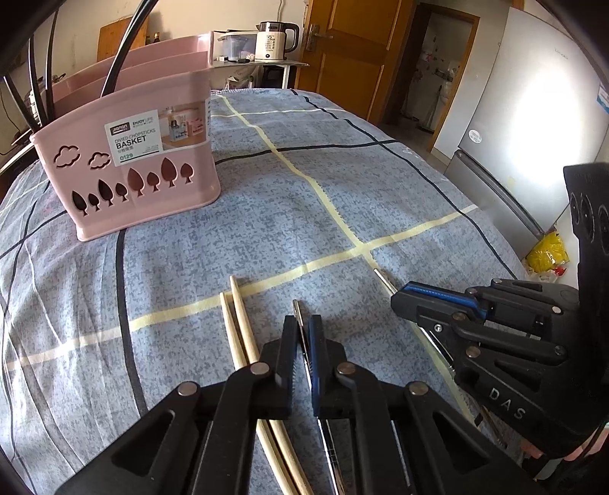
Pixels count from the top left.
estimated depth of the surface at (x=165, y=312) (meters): 0.117
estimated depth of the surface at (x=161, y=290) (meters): 0.124
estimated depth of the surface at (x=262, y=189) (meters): 0.189
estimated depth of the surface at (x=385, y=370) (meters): 0.116
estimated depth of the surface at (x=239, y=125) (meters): 0.276
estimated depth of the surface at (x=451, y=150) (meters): 2.042
